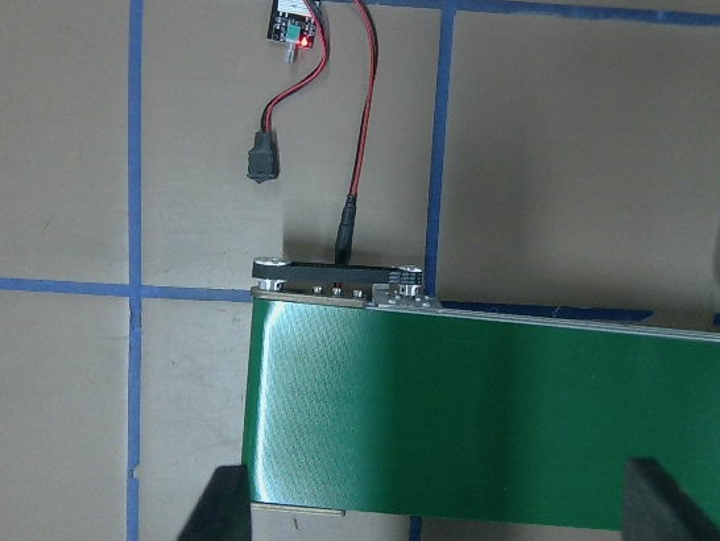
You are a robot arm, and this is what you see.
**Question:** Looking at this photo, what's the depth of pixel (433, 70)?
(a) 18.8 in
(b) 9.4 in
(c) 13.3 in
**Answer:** a

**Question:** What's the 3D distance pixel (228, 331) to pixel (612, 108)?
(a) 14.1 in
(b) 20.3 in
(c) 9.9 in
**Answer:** a

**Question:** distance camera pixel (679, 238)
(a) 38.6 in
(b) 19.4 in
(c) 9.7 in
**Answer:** b

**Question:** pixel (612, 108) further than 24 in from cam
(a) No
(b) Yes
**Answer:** a

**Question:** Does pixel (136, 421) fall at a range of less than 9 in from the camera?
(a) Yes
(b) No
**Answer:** b

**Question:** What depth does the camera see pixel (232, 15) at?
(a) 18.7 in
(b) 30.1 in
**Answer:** a

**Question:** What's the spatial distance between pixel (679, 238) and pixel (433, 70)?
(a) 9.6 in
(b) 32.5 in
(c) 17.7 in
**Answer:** a

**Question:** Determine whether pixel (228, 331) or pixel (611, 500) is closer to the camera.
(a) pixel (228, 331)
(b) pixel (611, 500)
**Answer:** b

